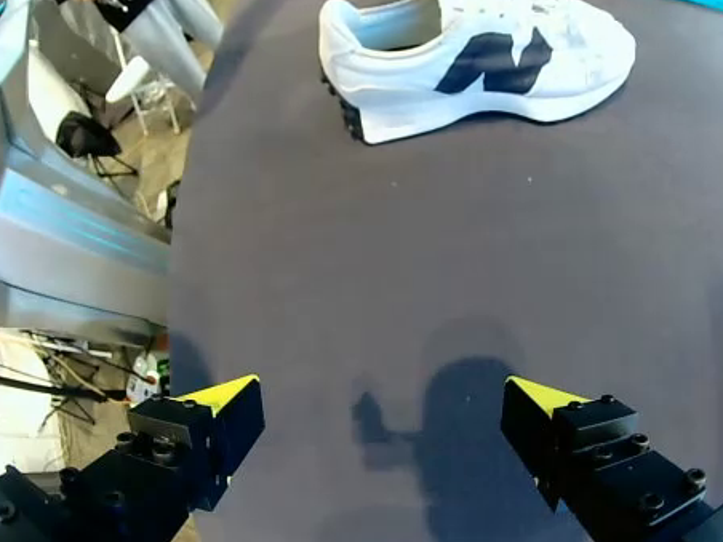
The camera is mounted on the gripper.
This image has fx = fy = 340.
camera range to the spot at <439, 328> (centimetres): 23.0
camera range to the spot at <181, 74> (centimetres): 122.4
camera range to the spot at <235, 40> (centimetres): 41.9
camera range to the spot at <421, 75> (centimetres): 20.8
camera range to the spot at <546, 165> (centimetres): 23.0
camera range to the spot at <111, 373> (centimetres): 116.2
